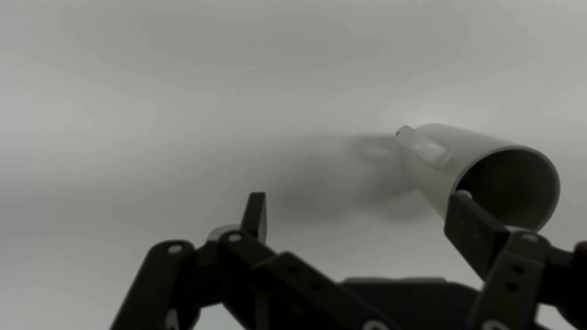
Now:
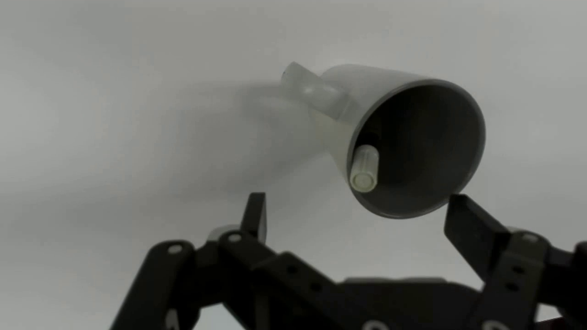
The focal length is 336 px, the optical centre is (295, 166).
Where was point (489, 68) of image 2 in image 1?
[562, 131]
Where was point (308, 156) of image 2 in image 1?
[398, 194]
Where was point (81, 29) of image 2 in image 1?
[248, 93]
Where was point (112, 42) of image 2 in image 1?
[266, 102]
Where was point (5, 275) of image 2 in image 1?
hidden
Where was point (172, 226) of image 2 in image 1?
[282, 242]
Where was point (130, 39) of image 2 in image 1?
[279, 101]
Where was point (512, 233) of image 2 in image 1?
on the gripper
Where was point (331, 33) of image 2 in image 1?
[426, 100]
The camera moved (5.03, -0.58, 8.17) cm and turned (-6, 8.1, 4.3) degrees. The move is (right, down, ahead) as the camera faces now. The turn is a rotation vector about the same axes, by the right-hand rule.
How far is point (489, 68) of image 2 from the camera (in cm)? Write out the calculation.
Same point in image 1: (562, 131)
Lens distortion: small
Without the rotation = (562, 131) rotated by (6, -8.1, -4.3) degrees = (492, 83)
Parallax in y = 83 - 68 = 15 px
Pixels from centre = 83 - 166 = -83 px
Depth = (focal length * move down - pixels from centre * move ahead) / parallax = (336 * (-0.58) - (-83) * 8.17) / 15 = (-194.88 - (-678.11)) / 15 = 483.23 / 15 = 32.2 cm
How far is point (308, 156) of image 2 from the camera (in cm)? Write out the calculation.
Same point in image 1: (398, 194)
Lens distortion: small
Without the rotation = (398, 194) rotated by (6, -8.1, -4.3) degrees = (348, 153)
Parallax in x = 348 - 308 = 40 px
Pixels from centre = 348 - 295 = 53 px
Depth = (focal length * move right - pixels from centre * move ahead) / parallax = (336 * 5.03 - 53 * 8.17) / 40 = (1690.08 - 433.01) / 40 = 1257.07 / 40 = 31.4 cm
